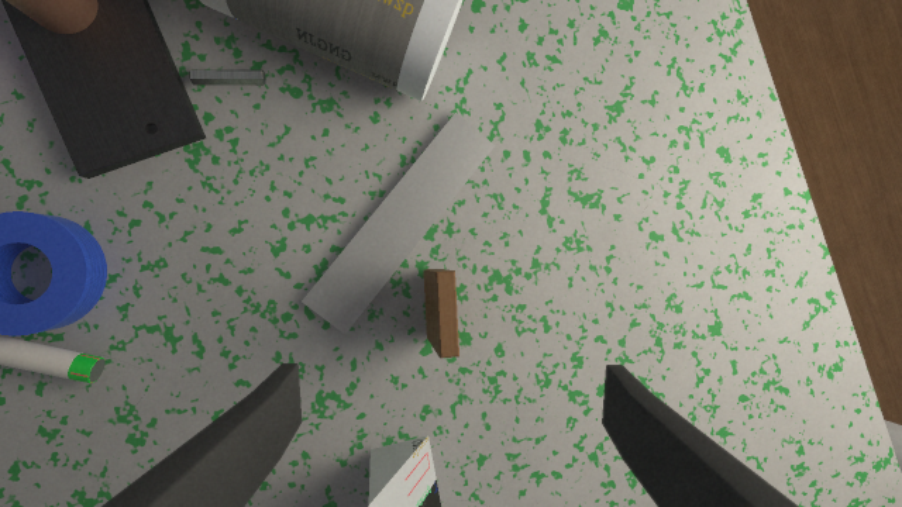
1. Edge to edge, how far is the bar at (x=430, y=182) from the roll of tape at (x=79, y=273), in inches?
4.2
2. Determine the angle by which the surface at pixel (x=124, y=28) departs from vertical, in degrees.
90
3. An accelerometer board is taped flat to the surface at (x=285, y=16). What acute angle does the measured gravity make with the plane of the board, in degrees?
27
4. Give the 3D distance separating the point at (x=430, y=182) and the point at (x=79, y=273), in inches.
7.7
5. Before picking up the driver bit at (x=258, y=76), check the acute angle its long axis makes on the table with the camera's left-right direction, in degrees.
3
